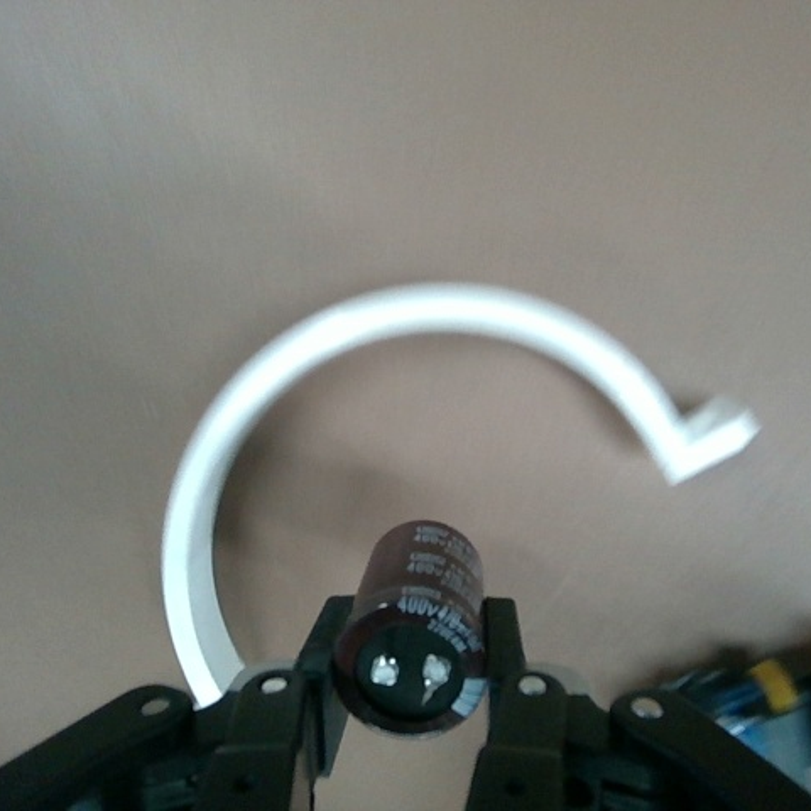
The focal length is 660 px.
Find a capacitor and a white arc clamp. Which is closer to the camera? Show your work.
Capacitor: at (411, 642), depth ~ 11.8 cm
White arc clamp: at (688, 443), depth ~ 18.6 cm
Compare the depths: 11.8 < 18.6
Answer: capacitor
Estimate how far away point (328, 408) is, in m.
0.199
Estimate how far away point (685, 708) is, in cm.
11.0
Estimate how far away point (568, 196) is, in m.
0.197
